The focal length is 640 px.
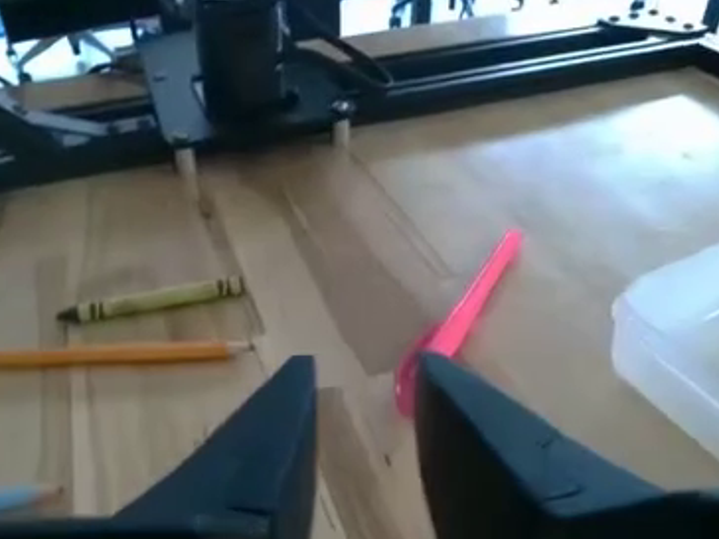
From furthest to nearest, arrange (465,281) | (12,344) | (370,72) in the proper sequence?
1. (370,72)
2. (465,281)
3. (12,344)

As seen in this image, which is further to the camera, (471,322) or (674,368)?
(471,322)

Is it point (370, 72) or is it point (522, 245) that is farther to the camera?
point (370, 72)

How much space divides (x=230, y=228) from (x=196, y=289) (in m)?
0.059

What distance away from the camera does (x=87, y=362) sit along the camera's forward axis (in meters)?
0.270

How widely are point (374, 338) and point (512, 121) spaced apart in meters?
0.242

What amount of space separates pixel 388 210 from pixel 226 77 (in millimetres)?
139

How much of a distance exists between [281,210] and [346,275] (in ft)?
0.236

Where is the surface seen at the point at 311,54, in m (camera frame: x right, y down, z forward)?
(-0.037, -0.159, 0.473)

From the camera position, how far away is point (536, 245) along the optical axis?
343mm

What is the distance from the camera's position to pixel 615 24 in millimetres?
556

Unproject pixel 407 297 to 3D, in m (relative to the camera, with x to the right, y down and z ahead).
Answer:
(0.022, 0.013, 0.310)

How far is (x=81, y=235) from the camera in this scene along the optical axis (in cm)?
34.6

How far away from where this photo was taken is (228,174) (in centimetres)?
40.1

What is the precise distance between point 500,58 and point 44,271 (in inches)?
15.26

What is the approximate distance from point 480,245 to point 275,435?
0.920 feet

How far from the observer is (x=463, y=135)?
0.445 metres

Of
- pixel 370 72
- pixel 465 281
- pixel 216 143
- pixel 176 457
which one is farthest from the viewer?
pixel 370 72

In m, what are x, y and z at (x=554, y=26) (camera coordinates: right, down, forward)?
(0.166, -0.210, 0.571)

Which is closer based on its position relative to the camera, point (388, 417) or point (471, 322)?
point (388, 417)

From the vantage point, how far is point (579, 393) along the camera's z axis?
0.865ft

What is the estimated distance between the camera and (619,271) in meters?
0.327

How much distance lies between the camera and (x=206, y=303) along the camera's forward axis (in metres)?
0.304
